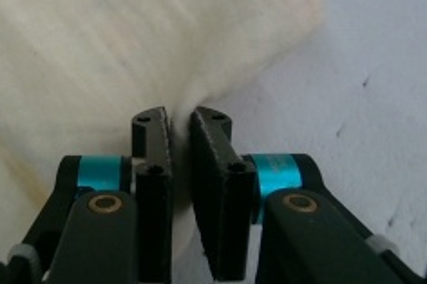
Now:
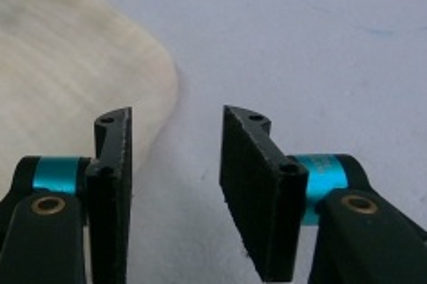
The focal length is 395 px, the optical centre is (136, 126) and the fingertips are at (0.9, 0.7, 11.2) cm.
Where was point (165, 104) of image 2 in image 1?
[281, 33]
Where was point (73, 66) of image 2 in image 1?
out of view
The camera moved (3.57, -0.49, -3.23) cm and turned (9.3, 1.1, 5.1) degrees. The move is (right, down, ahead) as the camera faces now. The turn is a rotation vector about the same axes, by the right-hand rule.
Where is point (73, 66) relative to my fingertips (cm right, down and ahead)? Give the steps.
Match in image 1: out of view, so can't triangulate
Estimated depth ≈ 17.9 cm
Right of the camera = (x − centre x) × depth / focal length = (73 − 136) × 17.9 / 395 = -2.9 cm
Down from the camera = (y − centre y) × depth / focal length = (66 − 126) × 17.9 / 395 = -2.7 cm
Offset = (right, down, depth) − fingertips = (-2.9, -2.7, 17.9) − (0.9, 0.7, 11.2) = (-3.8, -3.4, 6.7) cm
Between the fingers? no
